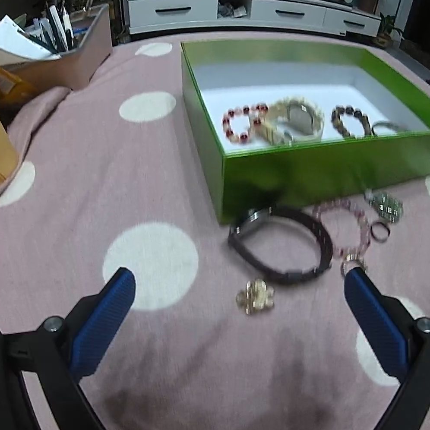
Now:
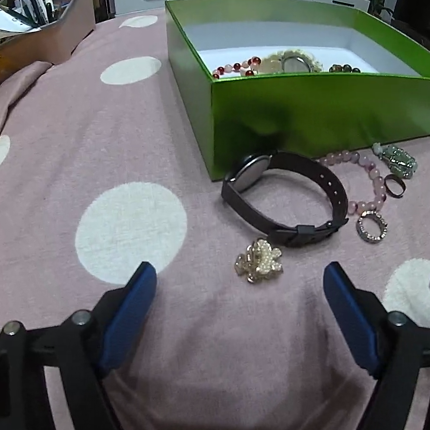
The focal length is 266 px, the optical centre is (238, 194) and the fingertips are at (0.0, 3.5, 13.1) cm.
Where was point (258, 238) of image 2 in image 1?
[256, 278]
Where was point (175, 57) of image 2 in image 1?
[189, 95]
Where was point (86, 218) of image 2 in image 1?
[112, 253]
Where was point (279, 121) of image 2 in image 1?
[282, 175]
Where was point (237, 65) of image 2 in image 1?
[246, 109]
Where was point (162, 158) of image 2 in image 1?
[178, 201]
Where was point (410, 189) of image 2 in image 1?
[395, 233]
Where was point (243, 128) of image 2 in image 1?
[249, 185]
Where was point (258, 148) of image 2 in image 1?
[260, 200]
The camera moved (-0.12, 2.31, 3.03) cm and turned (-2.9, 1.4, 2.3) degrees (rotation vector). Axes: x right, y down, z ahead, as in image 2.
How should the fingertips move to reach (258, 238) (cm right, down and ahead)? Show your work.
Same point in image 1: (256, 278)
Lens distortion: too large to triangulate
Depth ≈ 13.6 cm
Right of the camera = (x − centre x) × depth ÷ focal length = (258 − 238) × 13.6 ÷ 266 = 1.0 cm
Down from the camera = (y − centre y) × depth ÷ focal length = (238 − 194) × 13.6 ÷ 266 = 2.2 cm
From the fingertips = (right, down, depth) − fingertips = (1.0, 2.2, 13.6) − (0.0, 3.5, 13.1) = (1.0, -1.3, 0.5) cm
Would closing now pinch that exact spot? maybe
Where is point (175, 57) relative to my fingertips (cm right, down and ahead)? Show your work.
Same point in image 1: (189, 95)
Lens distortion: too large to triangulate
Depth ≈ 21.0 cm
Right of the camera ≈ -5.6 cm
Down from the camera ≈ -12.3 cm
From the fingertips = (right, down, depth) − fingertips = (-5.6, -12.3, 21.0) − (0.0, 3.5, 13.1) = (-5.6, -15.8, 7.9) cm
Would closing now pinch that exact spot? no
